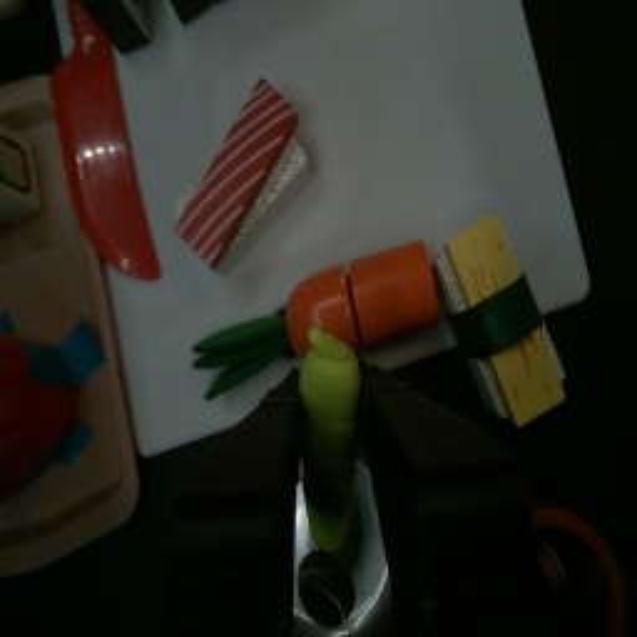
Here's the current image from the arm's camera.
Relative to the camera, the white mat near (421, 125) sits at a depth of 23 cm.
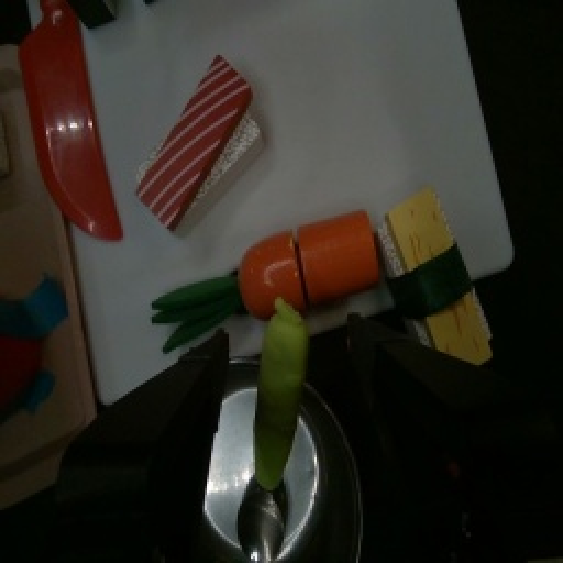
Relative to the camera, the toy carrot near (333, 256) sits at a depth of 19 cm.
